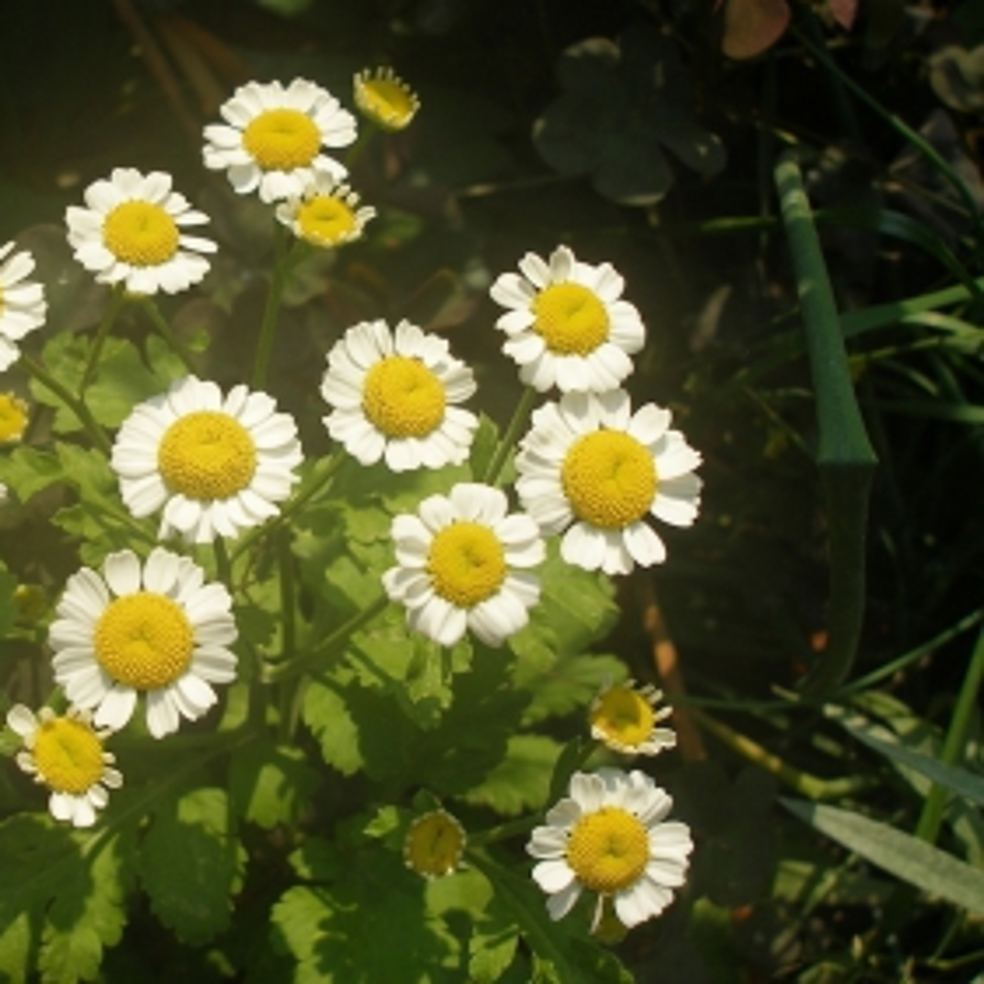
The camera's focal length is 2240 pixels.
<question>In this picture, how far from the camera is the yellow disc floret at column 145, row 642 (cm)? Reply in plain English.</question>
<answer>Roughly 22.7 centimeters.</answer>
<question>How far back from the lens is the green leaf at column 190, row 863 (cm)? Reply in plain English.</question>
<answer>I'd say 24.8 centimeters.</answer>
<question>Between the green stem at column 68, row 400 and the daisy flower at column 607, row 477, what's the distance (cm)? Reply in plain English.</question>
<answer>Straight line: 6.1 centimeters.</answer>
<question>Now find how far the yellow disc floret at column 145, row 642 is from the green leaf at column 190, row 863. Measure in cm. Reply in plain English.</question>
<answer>Estimated: 3.3 centimeters.</answer>
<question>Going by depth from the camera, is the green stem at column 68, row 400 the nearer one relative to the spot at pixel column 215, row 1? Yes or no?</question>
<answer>yes</answer>
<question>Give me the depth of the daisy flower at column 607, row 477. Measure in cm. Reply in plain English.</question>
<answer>About 22.5 centimeters.</answer>
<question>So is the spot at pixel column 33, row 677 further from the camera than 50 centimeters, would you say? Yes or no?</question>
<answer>no</answer>
